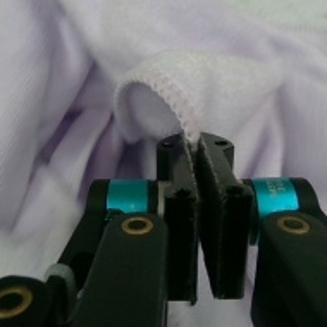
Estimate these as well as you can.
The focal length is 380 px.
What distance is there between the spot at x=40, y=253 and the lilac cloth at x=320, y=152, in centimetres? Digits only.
13.8
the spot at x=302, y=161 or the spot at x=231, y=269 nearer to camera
spot at x=231, y=269
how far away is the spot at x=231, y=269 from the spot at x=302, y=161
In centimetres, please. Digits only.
10.6
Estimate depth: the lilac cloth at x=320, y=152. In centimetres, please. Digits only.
17.3
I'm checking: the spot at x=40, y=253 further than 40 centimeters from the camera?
No.
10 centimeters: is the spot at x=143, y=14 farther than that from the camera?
Yes.
